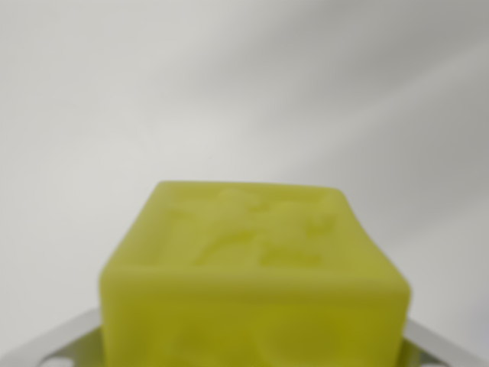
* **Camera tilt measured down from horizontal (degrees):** 74 deg
